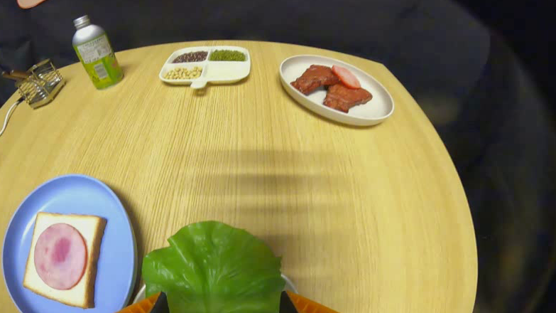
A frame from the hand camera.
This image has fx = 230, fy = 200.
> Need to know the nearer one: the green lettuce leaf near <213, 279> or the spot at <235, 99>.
The green lettuce leaf near <213, 279>, it seems.
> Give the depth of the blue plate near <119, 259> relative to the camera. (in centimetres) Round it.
I'd estimate 17 centimetres.
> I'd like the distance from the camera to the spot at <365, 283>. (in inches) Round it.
Roughly 8 inches.
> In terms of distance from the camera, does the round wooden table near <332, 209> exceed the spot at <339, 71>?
No.
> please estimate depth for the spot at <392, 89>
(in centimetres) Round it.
About 48 centimetres.
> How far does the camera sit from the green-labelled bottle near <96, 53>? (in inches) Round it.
It's roughly 11 inches from the lens.
